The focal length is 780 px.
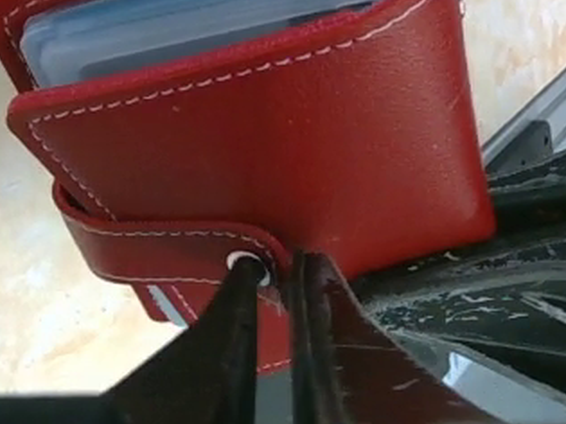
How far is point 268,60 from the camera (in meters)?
0.11

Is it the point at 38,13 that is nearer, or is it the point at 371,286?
the point at 38,13

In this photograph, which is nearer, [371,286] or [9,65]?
[9,65]

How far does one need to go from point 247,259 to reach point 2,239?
14.8 centimetres

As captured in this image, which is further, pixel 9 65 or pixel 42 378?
pixel 42 378

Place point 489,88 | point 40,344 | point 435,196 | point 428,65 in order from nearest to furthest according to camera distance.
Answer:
1. point 428,65
2. point 435,196
3. point 40,344
4. point 489,88

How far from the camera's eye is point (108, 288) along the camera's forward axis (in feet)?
0.98

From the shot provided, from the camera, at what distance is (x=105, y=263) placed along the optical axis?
15.0cm

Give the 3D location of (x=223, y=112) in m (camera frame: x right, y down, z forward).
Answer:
(-0.009, -0.016, 0.120)

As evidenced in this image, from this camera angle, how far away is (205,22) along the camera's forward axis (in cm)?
11.8

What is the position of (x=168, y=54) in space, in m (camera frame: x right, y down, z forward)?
(-0.018, -0.025, 0.120)

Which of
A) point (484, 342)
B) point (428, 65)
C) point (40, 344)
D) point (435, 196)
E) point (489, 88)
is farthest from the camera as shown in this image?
point (489, 88)

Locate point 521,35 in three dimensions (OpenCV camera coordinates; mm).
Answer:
(168, -125, 540)

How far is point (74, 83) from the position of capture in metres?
0.12

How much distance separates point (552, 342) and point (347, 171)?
0.246 ft

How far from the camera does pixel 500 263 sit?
15.7 cm

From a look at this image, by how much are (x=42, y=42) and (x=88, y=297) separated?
0.18 metres

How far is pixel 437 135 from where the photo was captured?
0.13 meters

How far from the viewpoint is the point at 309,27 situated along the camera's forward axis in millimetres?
110

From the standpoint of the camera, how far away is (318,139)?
126 millimetres

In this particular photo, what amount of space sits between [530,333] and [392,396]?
0.10 meters

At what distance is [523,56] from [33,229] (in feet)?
1.29
